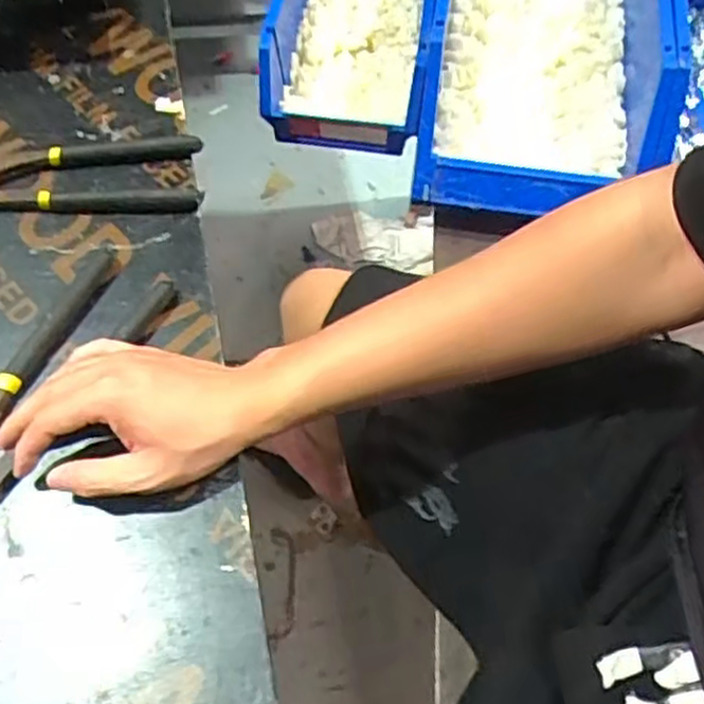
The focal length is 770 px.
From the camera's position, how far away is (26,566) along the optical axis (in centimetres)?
46.6

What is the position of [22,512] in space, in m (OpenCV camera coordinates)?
(-0.202, 0.098, 0.480)

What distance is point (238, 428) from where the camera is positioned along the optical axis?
0.459 meters

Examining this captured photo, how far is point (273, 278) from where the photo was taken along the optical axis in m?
1.393

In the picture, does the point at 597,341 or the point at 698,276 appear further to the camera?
the point at 597,341

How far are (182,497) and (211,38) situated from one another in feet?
3.870

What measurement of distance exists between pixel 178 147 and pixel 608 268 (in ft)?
1.141

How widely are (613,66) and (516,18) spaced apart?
0.119 m

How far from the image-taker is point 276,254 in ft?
4.568

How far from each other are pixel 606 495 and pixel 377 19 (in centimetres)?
52.8

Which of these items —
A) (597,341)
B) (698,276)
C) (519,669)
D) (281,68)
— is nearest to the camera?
(698,276)

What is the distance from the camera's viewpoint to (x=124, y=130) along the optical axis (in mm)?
603

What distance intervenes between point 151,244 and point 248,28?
1093 millimetres

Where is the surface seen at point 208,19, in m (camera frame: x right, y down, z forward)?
(-0.263, -0.607, 1.373)

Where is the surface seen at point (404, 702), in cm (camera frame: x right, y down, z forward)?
(7.4, 48.8, 111.2)

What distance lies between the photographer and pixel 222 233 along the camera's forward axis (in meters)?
1.380

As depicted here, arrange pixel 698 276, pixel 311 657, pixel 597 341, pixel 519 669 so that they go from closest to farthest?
pixel 698 276 < pixel 597 341 < pixel 519 669 < pixel 311 657

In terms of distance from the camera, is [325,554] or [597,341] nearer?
[597,341]

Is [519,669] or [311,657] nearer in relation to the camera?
[519,669]

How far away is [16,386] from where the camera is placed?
0.508m

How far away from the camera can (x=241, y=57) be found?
1.516 metres

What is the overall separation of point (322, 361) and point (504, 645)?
0.793 ft

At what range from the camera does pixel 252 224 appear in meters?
1.395
